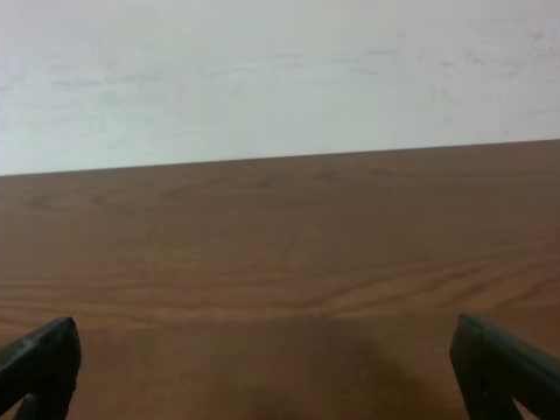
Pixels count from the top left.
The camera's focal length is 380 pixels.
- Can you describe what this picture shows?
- Two dark gripper fingers are apart over a brown wood-grain surface, with a pale, lightly marked area beyond it.
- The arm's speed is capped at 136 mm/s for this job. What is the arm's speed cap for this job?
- 136 mm/s
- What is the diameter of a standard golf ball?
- A standard golf ball is about 43 millimetres across.
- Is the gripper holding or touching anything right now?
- No, the gripper's fingers are open with nothing between them.
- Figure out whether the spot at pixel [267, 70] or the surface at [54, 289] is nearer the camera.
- The surface at [54, 289], by the look of it.
